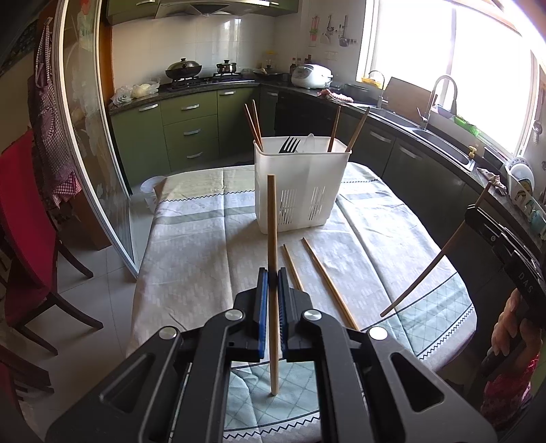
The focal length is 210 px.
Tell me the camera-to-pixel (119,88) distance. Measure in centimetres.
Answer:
113.6 centimetres
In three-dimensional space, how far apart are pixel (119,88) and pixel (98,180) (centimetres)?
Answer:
108.8 centimetres
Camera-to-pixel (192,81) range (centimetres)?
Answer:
146.1 centimetres
